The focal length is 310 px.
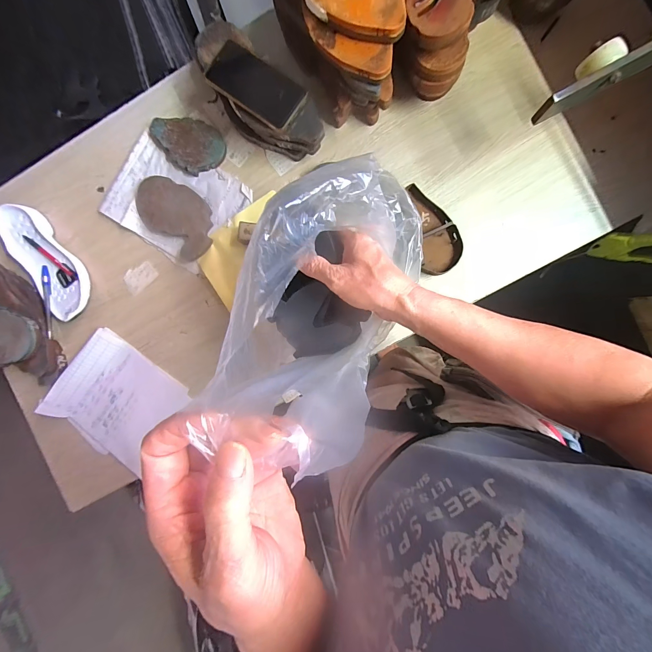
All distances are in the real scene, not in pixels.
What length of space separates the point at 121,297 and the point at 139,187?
0.222 meters

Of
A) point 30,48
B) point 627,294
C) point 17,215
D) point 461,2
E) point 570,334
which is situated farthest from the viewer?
point 627,294

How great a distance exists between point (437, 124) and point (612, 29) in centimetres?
29.5

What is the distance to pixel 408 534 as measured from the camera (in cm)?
24.7

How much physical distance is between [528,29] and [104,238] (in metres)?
0.897

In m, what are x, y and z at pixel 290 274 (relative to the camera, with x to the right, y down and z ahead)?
(-0.029, -0.041, 0.248)

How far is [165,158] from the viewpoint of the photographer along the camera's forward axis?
613 mm

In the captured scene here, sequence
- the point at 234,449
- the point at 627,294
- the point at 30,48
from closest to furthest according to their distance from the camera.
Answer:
the point at 234,449, the point at 30,48, the point at 627,294

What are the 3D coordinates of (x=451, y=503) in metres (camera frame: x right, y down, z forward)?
(0.097, 0.137, 0.239)

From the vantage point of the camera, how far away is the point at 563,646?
13.2 centimetres

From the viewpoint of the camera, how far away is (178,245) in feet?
2.006

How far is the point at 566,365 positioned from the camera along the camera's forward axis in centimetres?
26.2

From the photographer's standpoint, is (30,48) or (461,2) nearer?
(461,2)

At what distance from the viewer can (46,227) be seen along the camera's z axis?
2.087ft

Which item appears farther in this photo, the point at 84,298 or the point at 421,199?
the point at 84,298

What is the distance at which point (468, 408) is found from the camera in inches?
15.22

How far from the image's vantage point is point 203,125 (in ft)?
1.948

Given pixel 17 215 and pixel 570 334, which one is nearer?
pixel 570 334

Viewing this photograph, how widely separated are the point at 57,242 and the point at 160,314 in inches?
10.60

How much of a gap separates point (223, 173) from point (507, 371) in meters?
0.597

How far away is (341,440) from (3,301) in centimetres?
76.5

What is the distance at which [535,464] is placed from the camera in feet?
0.775

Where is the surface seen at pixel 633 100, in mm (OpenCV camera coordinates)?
(514, -377, 516)
